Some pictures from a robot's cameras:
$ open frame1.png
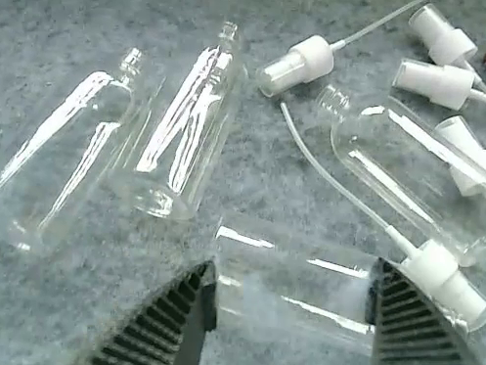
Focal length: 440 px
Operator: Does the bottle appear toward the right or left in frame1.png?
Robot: left
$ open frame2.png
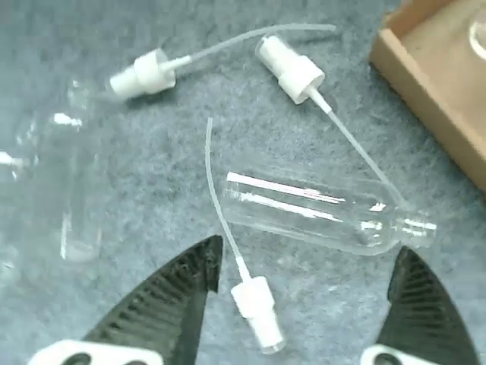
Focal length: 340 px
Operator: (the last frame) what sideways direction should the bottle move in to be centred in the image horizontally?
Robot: left
